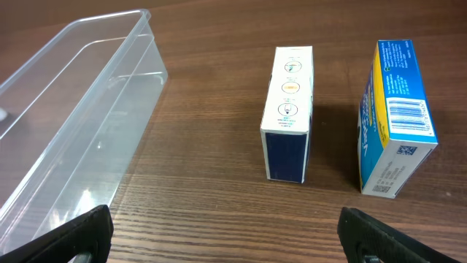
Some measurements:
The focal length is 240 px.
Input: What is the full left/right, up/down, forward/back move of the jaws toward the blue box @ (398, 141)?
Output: 0.103 m to the right; 0.005 m up; 0.059 m forward
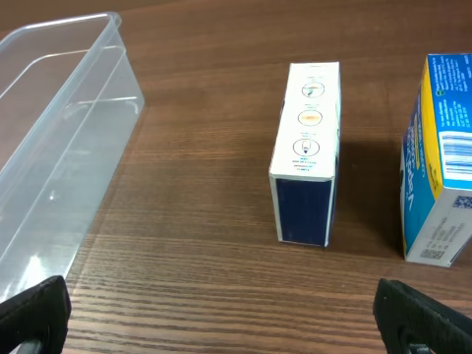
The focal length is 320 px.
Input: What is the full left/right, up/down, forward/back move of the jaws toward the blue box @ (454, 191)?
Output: 0.104 m to the right; 0.004 m up; 0.059 m forward
